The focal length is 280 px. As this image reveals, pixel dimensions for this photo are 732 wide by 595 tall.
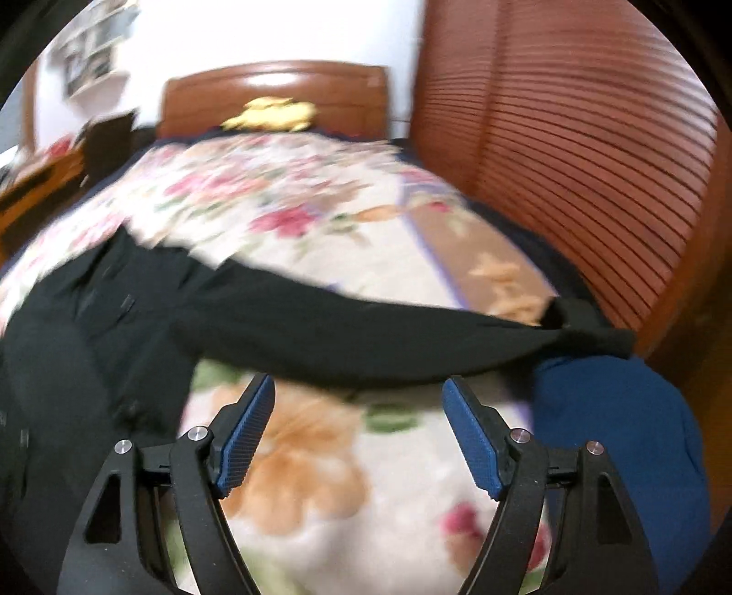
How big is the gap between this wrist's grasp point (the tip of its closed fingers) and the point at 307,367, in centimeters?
11.1

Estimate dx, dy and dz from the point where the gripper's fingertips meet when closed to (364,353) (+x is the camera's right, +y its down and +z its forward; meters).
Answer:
(0.005, 0.006, 0.109)

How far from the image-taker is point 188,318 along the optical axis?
259 mm

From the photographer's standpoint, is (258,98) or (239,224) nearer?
(239,224)

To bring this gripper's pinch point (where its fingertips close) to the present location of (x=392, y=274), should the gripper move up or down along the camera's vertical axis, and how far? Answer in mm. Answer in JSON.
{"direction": "up", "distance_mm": 76}

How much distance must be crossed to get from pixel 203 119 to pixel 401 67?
128.8cm

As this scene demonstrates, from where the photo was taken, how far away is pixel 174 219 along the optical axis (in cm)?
51.6

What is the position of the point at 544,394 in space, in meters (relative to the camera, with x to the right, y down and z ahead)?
(0.155, 0.075, 0.187)

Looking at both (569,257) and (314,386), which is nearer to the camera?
(314,386)

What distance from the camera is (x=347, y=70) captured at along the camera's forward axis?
4.176 feet

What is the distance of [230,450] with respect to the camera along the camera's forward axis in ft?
0.211

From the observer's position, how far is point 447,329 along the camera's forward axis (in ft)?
0.855

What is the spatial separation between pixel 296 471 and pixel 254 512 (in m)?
0.049

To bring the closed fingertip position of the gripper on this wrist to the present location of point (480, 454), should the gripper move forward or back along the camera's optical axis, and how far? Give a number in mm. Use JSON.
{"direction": "back", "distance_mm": 59}

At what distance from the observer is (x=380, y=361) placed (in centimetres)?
23.0

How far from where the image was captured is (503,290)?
33.6cm

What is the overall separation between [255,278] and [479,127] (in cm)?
81.2

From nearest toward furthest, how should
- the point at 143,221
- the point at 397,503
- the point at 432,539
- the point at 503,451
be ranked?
the point at 503,451 < the point at 432,539 < the point at 397,503 < the point at 143,221

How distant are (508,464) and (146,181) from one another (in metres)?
1.225

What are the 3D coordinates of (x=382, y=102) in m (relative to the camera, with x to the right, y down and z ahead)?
(0.154, -1.238, 1.409)

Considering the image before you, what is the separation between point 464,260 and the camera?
387 mm

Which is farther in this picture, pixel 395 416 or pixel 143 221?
pixel 143 221

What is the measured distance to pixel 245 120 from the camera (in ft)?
3.867

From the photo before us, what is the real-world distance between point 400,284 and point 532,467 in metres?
0.325

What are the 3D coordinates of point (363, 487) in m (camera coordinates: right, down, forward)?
(0.004, 0.142, 0.184)

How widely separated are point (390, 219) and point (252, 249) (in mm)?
249

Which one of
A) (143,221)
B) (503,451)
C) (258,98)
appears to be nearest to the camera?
(503,451)
